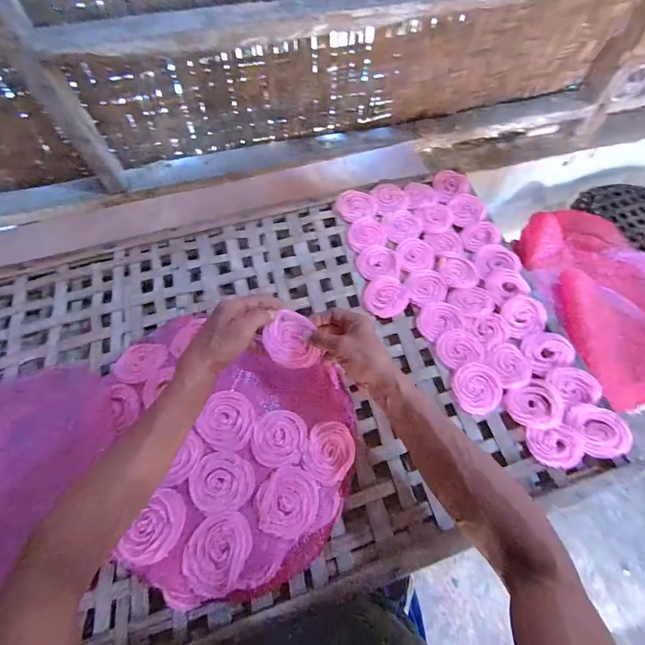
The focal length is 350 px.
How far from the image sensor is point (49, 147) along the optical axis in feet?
2.541

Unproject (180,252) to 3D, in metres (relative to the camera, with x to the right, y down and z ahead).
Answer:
(-0.250, -0.124, 0.625)

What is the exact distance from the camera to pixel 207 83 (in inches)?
30.05

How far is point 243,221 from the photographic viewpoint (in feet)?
2.153

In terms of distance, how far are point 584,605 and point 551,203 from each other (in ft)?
4.097

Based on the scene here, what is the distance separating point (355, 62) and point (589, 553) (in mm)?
1695

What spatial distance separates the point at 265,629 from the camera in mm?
396

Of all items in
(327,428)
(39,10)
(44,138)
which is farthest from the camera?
(44,138)

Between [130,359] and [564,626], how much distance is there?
0.565 m

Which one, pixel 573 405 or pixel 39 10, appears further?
pixel 39 10

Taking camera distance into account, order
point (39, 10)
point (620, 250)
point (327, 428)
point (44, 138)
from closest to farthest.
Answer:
point (327, 428) < point (39, 10) < point (44, 138) < point (620, 250)

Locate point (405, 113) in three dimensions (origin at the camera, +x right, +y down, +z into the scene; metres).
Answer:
(0.215, -0.543, 0.918)

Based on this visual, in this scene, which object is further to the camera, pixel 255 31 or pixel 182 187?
pixel 182 187

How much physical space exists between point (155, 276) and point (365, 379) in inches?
16.35

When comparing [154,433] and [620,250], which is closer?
[154,433]

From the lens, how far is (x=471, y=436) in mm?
513

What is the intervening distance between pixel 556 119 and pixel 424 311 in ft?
2.927

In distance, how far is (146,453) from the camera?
363 mm

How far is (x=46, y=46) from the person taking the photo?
59.0 centimetres

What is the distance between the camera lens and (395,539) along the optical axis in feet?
1.467

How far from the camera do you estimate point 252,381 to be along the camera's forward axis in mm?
506

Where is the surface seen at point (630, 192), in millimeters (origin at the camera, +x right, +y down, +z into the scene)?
(962, -404, 1105)

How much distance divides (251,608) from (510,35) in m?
1.227
